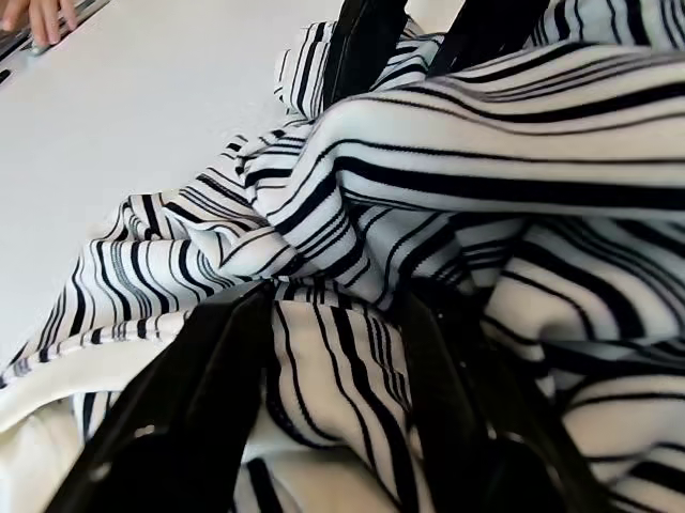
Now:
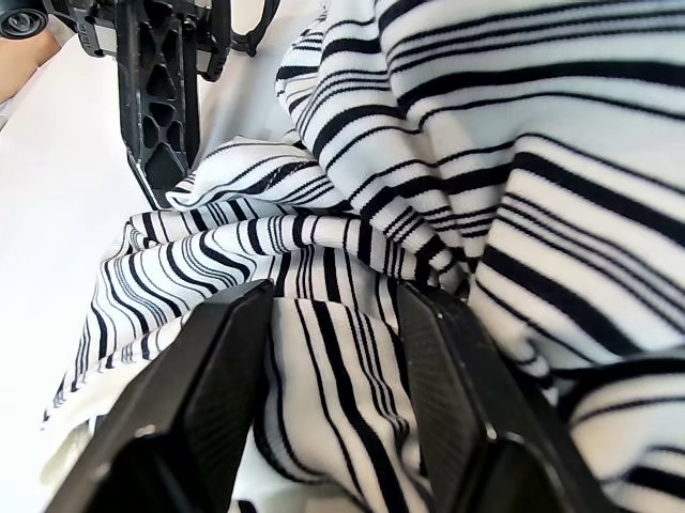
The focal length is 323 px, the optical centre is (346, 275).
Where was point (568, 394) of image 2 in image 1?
on the gripper
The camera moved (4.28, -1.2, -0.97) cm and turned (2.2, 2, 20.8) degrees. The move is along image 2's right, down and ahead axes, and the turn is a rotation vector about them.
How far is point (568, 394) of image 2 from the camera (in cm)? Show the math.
In image 1: it moves with the camera, so can't triangulate
Depth ≈ 6.2 cm
